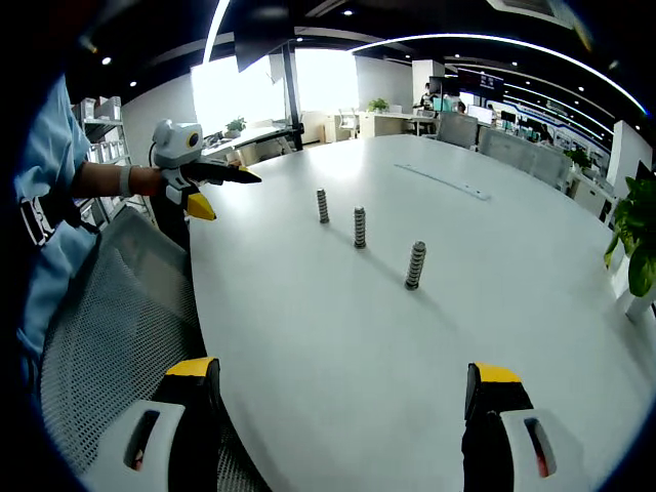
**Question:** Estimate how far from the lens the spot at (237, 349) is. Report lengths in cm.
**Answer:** 19.3 centimeters

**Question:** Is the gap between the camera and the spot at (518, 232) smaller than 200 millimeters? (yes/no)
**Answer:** No

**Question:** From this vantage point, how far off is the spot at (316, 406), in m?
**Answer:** 0.150 meters

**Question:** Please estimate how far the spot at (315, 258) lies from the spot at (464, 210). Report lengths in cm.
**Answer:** 30.8 centimeters

